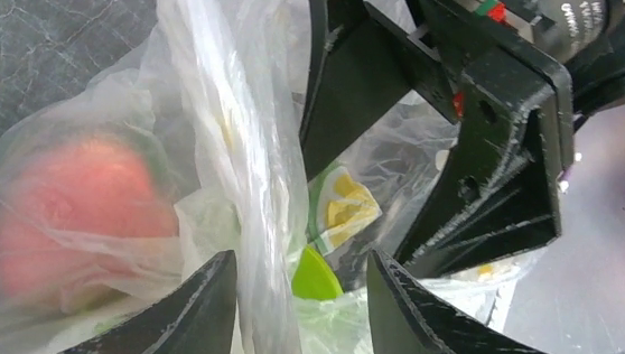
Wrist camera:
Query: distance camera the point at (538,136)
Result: 5.5in.
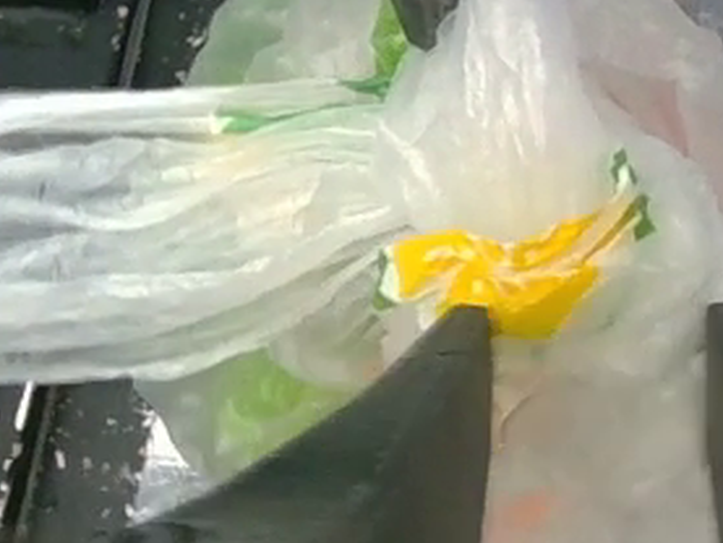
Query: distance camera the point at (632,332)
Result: 5.8in.
